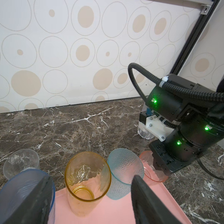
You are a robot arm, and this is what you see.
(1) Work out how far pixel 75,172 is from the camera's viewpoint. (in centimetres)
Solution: ~25.6 centimetres
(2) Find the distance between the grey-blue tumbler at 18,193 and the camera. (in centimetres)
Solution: ~18.1 centimetres
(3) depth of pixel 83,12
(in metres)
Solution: ~0.411 metres
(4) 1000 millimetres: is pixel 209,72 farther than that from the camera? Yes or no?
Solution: No
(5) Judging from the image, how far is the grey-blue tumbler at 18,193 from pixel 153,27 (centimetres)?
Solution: ~68.6 centimetres
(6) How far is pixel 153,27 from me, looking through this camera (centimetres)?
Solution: ~57.2 centimetres
